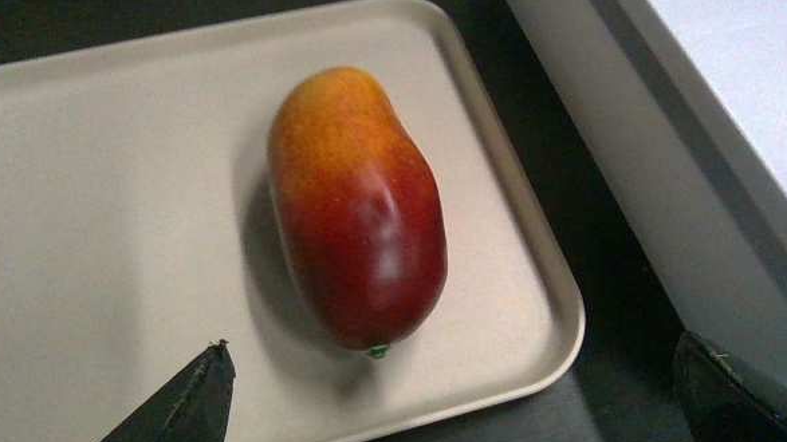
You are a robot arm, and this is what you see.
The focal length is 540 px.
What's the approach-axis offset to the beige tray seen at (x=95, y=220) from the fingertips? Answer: 13.7 cm.
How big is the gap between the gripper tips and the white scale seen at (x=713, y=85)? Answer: 12.4 cm.
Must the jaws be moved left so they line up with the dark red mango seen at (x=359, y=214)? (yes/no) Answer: Yes.
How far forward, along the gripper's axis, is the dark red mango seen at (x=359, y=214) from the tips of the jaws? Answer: 8.3 cm.
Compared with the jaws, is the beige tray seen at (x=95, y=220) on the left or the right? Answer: Left.
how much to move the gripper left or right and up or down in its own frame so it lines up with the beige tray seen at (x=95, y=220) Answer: Left: 14.4 cm and down: 4.2 cm.
